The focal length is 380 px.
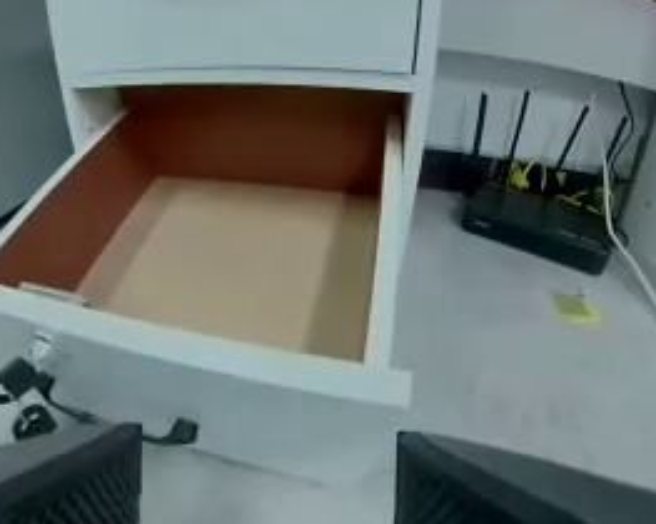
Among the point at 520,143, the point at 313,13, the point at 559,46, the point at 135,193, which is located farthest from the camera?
the point at 520,143

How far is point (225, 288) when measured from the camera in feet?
1.04

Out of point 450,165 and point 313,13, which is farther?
point 450,165

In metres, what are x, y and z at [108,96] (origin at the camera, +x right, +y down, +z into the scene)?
(-0.219, -0.170, 0.321)

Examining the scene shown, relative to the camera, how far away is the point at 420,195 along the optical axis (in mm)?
757

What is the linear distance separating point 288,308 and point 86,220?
20.7 centimetres

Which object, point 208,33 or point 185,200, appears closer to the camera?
point 208,33

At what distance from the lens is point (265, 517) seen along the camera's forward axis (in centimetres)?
25.0

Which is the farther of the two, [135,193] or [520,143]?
[520,143]

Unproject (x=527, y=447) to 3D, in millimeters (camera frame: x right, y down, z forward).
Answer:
(192, 174, 326)

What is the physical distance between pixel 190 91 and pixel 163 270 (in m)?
0.18

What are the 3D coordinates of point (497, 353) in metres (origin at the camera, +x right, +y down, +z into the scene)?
(0.197, 0.105, 0.423)

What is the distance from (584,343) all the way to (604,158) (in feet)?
1.29

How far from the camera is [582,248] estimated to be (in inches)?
21.57

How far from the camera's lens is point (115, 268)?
32.4 centimetres

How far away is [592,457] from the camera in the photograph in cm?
31.3

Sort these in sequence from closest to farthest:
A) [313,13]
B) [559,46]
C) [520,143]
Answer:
[313,13] → [559,46] → [520,143]

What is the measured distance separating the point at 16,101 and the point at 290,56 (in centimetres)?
62.5

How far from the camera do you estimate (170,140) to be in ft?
1.24

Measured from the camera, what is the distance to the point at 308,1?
0.730 ft

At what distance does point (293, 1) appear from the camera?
0.22 metres

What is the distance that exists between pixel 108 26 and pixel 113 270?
0.22 meters

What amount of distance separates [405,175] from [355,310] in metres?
0.11
